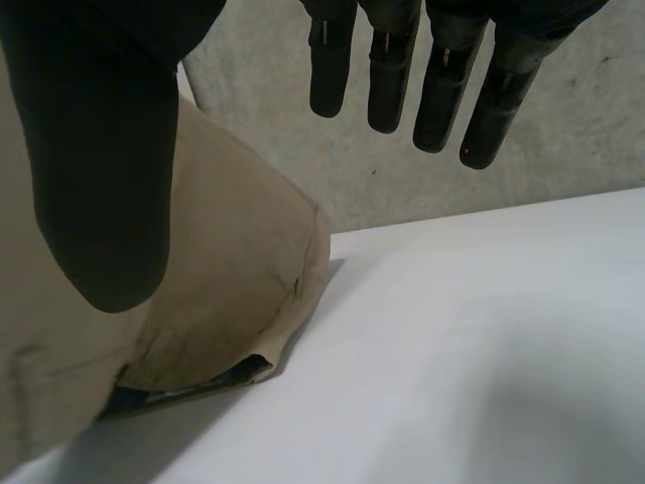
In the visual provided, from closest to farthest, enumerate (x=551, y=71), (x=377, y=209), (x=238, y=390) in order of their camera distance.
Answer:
(x=238, y=390)
(x=551, y=71)
(x=377, y=209)

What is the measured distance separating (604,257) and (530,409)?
0.208m

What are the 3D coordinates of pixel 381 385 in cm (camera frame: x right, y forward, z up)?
(4.2, 26.8, -10.0)

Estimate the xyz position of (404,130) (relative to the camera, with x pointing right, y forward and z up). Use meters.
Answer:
(0.139, 0.646, 0.176)

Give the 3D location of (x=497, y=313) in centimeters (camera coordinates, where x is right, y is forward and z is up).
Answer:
(14.0, 31.0, -5.8)

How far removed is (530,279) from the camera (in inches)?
13.60

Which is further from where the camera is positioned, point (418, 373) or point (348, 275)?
point (348, 275)

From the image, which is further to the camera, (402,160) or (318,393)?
(402,160)

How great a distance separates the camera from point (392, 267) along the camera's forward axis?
0.495 metres

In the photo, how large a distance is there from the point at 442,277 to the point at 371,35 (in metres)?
0.423

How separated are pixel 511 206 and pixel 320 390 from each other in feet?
1.494

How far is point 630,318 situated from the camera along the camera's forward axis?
254 mm

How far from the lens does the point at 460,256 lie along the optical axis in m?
0.455

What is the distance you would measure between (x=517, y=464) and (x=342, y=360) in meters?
0.157

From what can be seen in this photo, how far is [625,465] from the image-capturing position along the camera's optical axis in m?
0.166

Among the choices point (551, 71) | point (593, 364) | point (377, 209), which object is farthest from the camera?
point (377, 209)

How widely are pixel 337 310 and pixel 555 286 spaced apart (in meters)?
0.206

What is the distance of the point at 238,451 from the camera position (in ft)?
0.832

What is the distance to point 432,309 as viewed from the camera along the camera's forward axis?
13.83 inches

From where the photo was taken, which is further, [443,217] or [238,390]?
[443,217]

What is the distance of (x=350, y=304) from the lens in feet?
1.404

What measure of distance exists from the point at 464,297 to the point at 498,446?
0.173m

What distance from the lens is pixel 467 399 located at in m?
0.230
